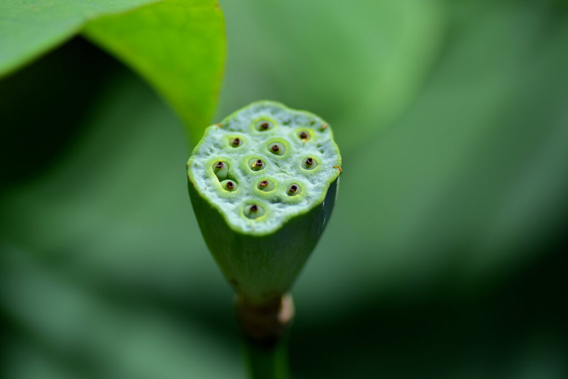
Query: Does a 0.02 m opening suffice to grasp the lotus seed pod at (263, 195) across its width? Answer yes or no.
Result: no
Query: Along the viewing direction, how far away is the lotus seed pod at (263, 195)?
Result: The lotus seed pod at (263, 195) is at a depth of 33.0 cm.
